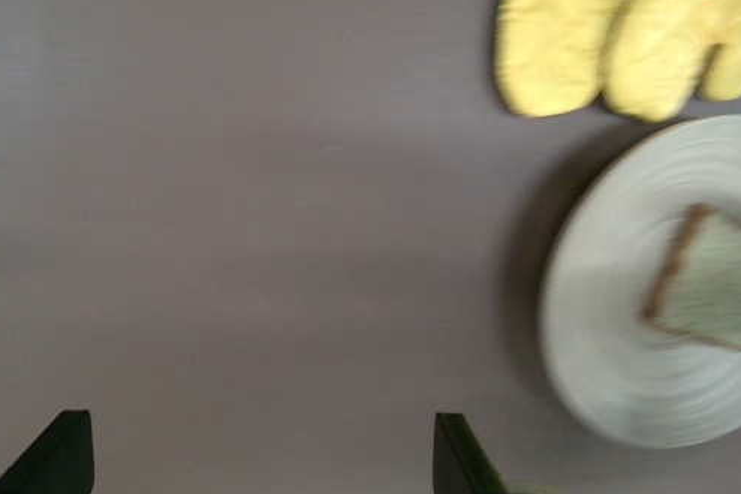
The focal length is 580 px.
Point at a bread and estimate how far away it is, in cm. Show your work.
Location: (722, 289)
Edges: (706, 341), (736, 224)
Apparent size = sqrt((736 - 706)^2 + (341 - 224)^2) = 121 px
Actual size ≈ 11.8 cm
Depth = focal length * actual size / apparent size = 580 * 11.8 / 121 = 56.6 cm
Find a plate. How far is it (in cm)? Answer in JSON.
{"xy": [608, 327], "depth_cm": 54.1}
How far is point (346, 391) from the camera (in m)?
0.499
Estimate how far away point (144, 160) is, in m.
0.426
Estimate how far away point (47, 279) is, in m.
0.429
